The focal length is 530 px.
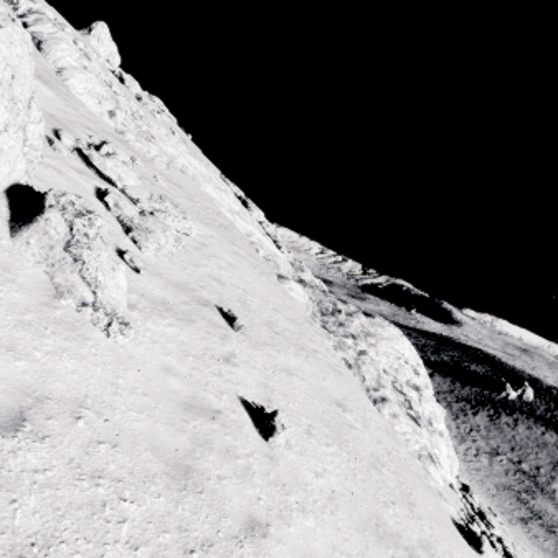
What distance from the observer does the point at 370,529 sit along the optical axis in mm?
8917

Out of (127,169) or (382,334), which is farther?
(382,334)

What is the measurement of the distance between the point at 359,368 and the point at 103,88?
13727 mm

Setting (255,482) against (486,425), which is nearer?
(255,482)

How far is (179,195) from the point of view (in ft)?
60.7

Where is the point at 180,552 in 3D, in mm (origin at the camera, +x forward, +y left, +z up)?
(5096, 1024, -2849)

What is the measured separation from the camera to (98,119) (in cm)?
1842

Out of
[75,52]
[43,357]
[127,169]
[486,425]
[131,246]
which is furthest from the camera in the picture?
[486,425]

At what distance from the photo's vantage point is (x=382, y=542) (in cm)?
883

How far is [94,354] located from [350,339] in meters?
13.7

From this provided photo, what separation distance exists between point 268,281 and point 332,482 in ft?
32.9

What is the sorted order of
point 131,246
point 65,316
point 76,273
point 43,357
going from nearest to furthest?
1. point 43,357
2. point 65,316
3. point 76,273
4. point 131,246

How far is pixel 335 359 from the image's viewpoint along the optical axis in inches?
683

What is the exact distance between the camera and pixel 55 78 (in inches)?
728

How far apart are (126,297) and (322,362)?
778 cm

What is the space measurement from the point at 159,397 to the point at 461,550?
9057mm

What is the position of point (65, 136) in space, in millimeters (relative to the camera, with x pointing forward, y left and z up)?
(13459, 5495, 3566)

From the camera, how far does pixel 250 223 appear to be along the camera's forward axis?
82.2 feet

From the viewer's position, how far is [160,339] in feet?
28.9

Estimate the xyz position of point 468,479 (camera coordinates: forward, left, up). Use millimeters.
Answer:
(48541, -17010, -18544)

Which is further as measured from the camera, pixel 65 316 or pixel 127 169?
pixel 127 169

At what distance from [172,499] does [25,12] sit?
21.8 m

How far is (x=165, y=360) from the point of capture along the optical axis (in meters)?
8.33
